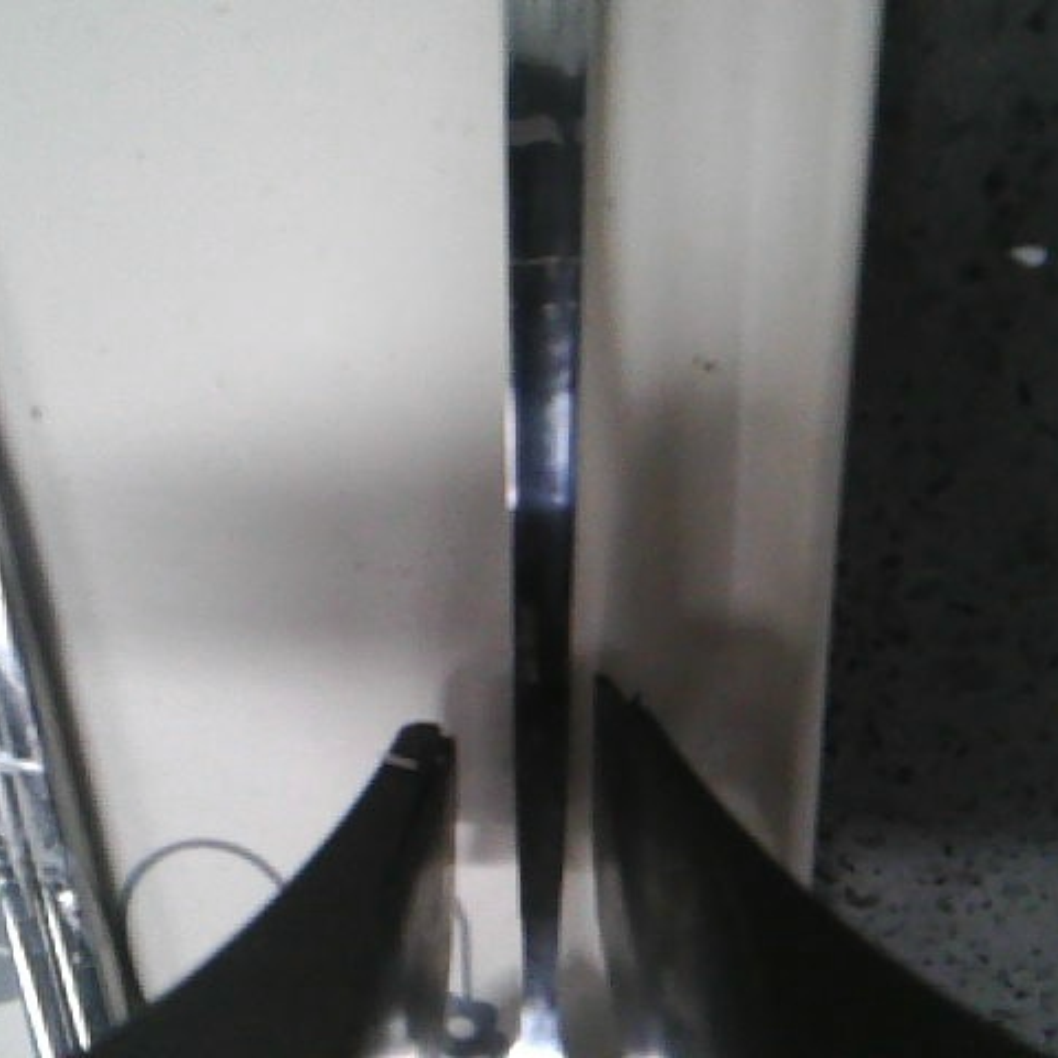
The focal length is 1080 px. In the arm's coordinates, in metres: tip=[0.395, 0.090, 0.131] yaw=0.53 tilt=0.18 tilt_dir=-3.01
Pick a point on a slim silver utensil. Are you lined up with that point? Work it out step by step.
Slim silver utensil: pixel (67, 957)
Where the gripper would land: (549, 754)
Error right in the image: about -0.065 m
Error up in the image: about -0.034 m
Image right, in the arm's axes = (cos(yaw), sin(yaw)) = (cos(0.53), sin(0.53)) = (0.863, 0.506)
Image up, in the arm's axes = (-sin(yaw), cos(yaw)) = (-0.506, 0.863)
Move = error right * image right + error up * image up = -0.065 * (0.863, 0.506) + (-0.034) * (-0.506, 0.863) = (-0.039, -0.062) m
Target = tip + move = (0.395, 0.090) + (-0.039, -0.062) = (0.356, 0.028) m
Length of the move = sqrt((-0.039)^2 + (-0.062)^2) = 0.073 m
Lined up (within 0.02 m)? 0.073 >= 0.02, so no
